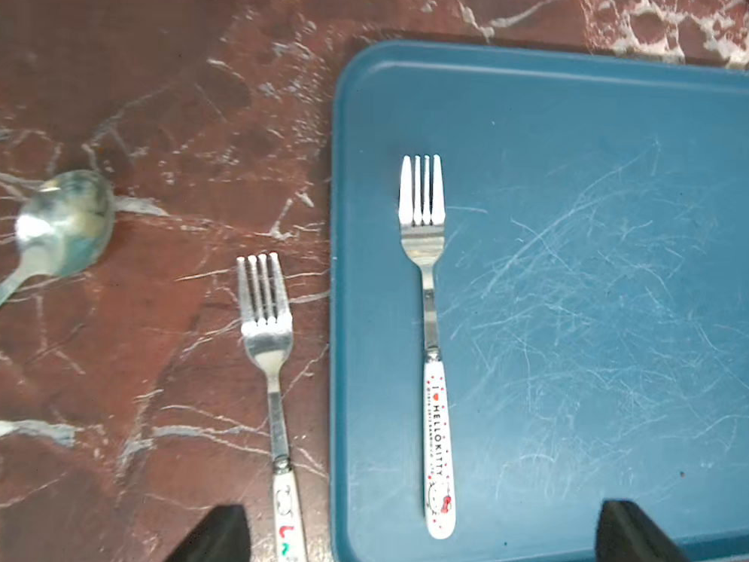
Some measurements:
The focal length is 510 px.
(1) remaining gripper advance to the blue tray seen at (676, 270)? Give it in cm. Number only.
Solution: 19.8
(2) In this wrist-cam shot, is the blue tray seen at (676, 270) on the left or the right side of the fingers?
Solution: right
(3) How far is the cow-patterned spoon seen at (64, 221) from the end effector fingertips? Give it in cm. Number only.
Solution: 20.1
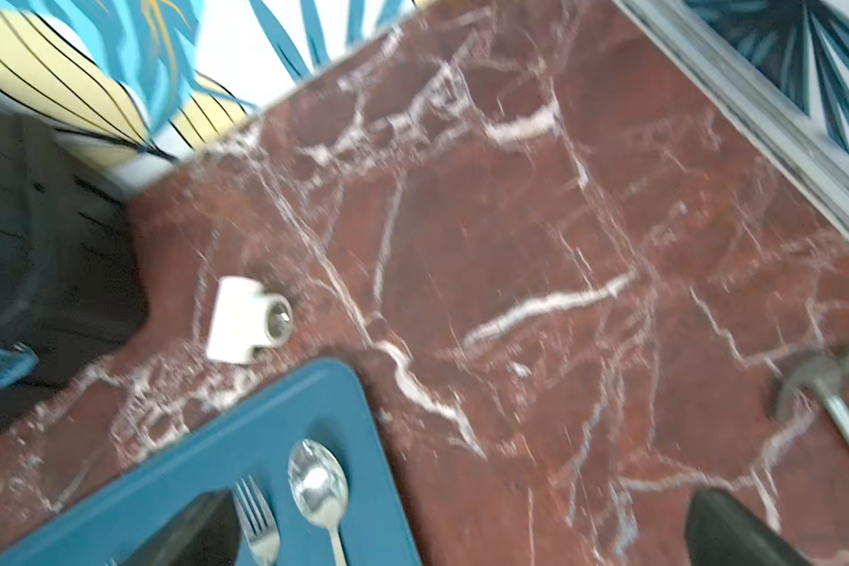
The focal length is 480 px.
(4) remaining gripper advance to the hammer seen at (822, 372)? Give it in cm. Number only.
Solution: 15.2
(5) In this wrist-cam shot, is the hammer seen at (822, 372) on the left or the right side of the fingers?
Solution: right
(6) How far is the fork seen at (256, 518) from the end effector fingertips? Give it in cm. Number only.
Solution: 31.9
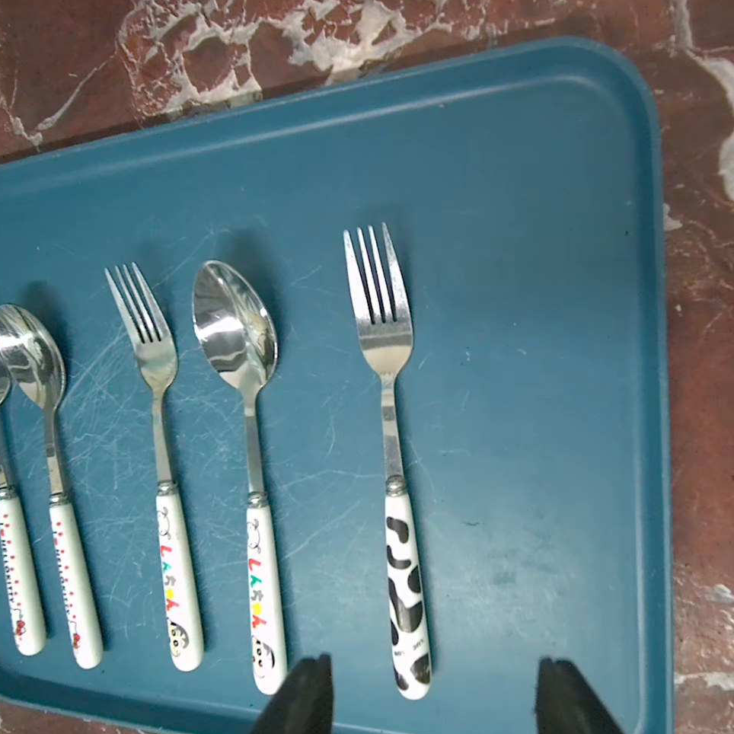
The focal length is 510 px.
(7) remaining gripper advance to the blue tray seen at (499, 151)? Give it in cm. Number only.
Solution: 14.9
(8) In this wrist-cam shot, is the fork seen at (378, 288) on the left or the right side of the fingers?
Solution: left
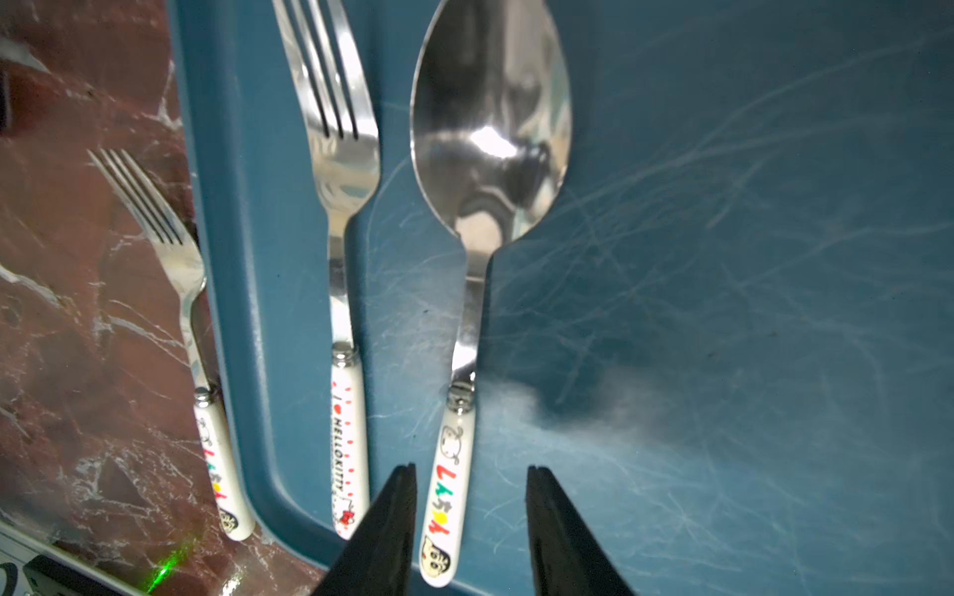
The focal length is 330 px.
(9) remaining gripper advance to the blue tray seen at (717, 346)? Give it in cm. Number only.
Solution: 1.1
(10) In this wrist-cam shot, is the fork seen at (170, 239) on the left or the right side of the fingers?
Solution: left
